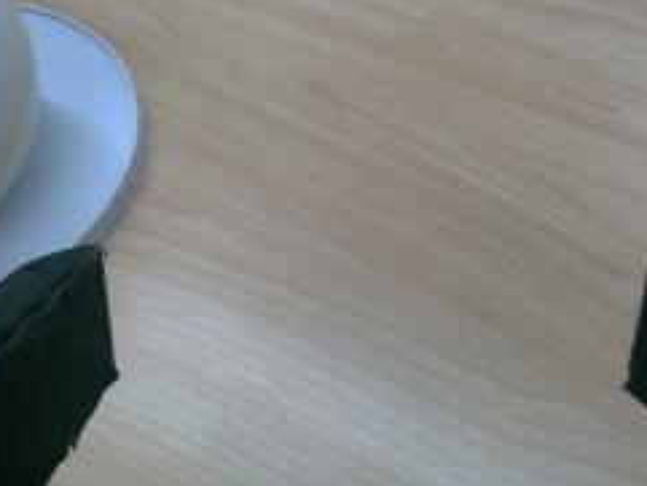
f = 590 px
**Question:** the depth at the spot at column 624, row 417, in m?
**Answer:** Around 0.215 m.

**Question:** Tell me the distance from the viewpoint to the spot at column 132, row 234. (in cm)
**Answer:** Around 23.8 cm.

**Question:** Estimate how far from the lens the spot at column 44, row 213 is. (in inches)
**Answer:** Around 8.9 in.

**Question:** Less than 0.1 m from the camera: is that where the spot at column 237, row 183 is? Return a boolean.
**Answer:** False

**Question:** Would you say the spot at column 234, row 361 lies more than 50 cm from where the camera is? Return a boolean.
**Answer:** False

